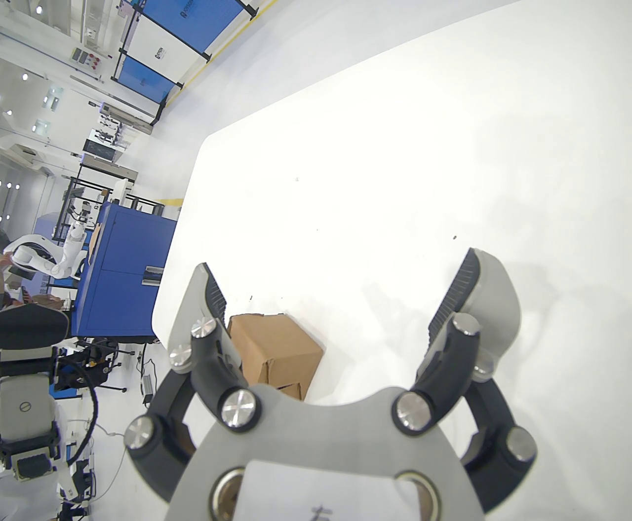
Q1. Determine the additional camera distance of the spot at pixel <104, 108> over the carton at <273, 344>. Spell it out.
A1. Four hundred twenty-seven centimetres

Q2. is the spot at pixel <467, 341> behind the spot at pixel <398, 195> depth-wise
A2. No

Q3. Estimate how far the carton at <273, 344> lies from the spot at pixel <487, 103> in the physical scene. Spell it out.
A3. Thirty-two centimetres

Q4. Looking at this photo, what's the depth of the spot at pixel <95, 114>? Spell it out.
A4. Four hundred fifty-two centimetres

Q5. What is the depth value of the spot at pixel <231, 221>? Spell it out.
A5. Forty-nine centimetres

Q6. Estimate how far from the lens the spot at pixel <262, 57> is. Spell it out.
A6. Two hundred thirty-nine centimetres

